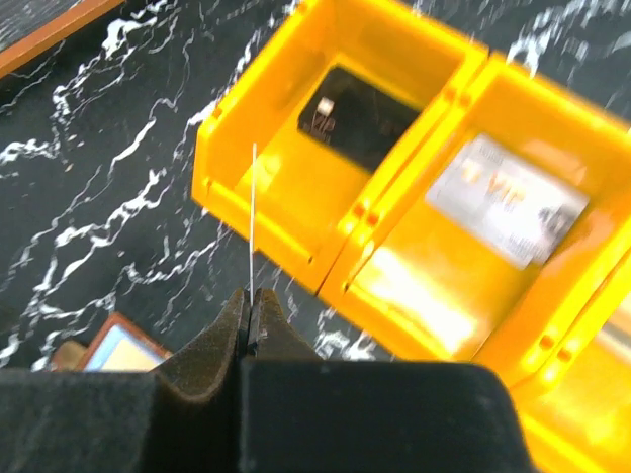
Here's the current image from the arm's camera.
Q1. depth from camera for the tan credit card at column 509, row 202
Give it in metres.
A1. 0.309

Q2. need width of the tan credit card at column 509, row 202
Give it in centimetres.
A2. 6.4

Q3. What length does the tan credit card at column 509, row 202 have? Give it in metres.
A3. 0.090

